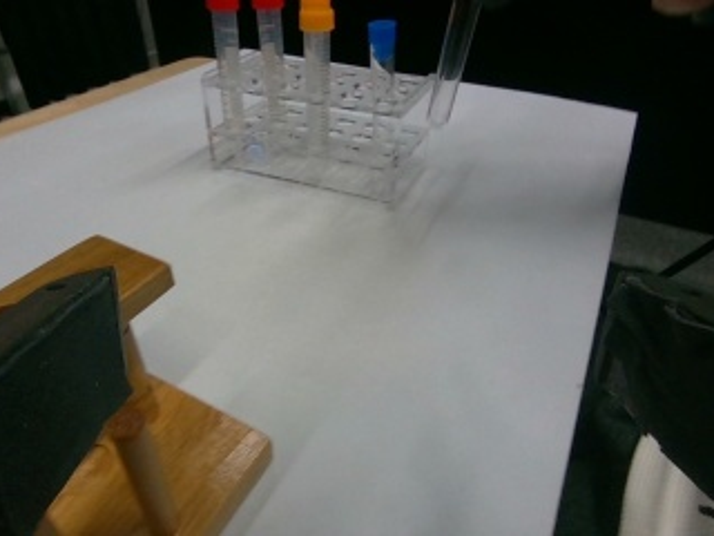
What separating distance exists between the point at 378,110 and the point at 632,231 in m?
1.28

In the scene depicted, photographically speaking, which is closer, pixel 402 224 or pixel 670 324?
pixel 670 324

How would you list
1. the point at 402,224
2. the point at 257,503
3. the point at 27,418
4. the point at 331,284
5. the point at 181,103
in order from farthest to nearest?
the point at 181,103 > the point at 402,224 > the point at 331,284 > the point at 257,503 > the point at 27,418

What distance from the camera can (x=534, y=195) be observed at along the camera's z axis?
372 mm

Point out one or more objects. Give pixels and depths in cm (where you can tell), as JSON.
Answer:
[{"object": "clear rack", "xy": [322, 128]}, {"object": "wooden rack", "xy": [177, 445], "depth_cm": 17.4}]

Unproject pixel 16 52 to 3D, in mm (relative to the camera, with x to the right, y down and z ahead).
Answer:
(-1417, -898, 1886)

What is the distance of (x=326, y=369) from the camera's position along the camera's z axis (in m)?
0.23

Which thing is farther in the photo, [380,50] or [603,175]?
[603,175]

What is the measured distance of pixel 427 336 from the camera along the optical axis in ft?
0.82

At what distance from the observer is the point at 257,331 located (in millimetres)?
245

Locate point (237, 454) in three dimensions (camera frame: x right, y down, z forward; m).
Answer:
(-0.044, 0.068, 0.174)

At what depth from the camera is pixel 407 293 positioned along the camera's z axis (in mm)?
275

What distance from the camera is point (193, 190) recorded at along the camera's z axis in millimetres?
356

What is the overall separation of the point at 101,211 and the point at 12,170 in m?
0.12

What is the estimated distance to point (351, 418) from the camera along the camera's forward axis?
0.21 m

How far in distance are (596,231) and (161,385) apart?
287 mm

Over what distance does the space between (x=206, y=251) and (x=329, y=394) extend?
133mm

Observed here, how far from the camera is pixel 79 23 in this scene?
2.09 meters
